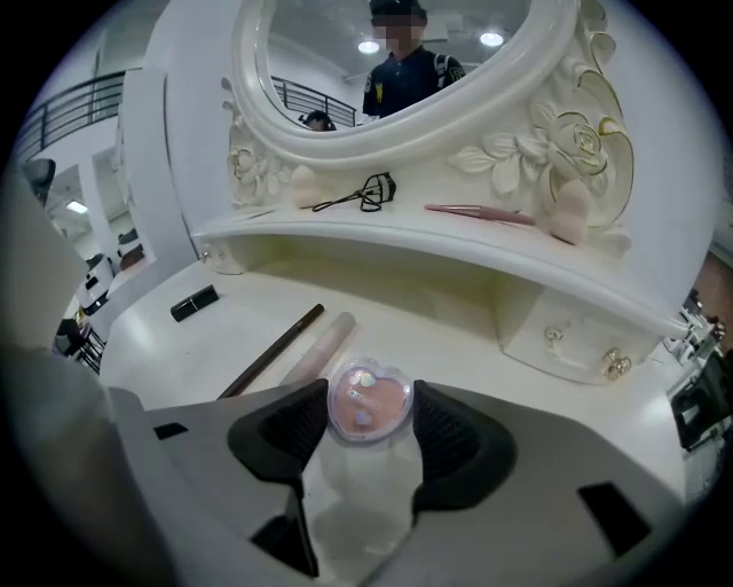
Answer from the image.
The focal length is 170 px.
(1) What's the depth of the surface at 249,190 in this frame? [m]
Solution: about 0.294 m
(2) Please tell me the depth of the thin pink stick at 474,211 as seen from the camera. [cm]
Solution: about 13.8 cm
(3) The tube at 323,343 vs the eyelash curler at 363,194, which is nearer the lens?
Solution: the tube
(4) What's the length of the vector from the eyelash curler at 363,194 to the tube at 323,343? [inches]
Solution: about 6.9 in
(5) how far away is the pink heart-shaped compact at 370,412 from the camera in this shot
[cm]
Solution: about 8.6 cm
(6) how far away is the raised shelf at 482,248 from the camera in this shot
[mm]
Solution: about 81 mm
